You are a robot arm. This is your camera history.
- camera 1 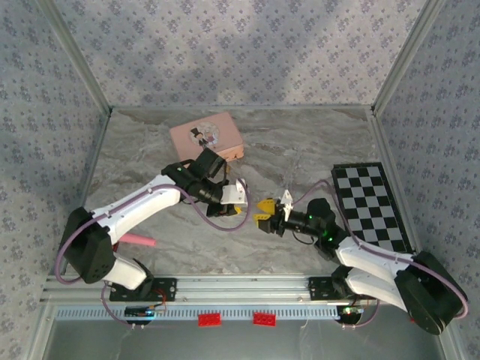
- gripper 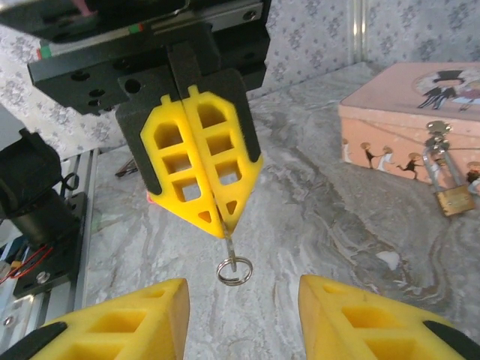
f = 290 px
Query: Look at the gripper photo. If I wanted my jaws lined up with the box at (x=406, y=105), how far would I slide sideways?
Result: 189 millimetres to the right
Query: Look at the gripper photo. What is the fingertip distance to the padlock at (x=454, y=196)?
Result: 291 millimetres
